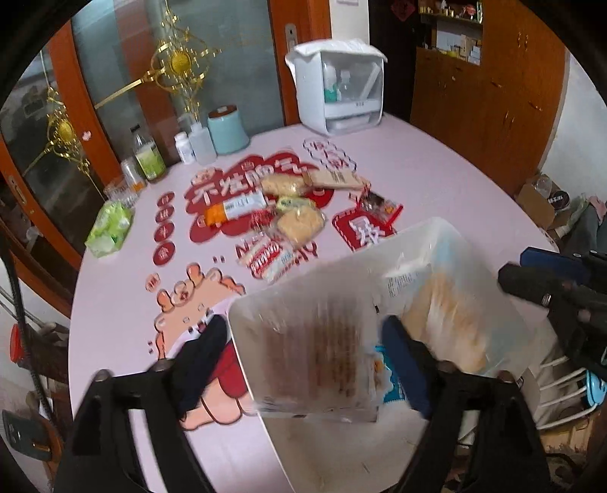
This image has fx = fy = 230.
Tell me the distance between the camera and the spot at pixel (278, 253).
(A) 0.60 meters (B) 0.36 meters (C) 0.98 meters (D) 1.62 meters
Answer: (B) 0.36 meters
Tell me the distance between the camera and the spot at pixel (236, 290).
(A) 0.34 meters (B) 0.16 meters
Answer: (A) 0.34 meters
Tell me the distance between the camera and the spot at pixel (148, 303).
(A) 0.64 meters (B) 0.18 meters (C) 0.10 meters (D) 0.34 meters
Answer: (D) 0.34 meters
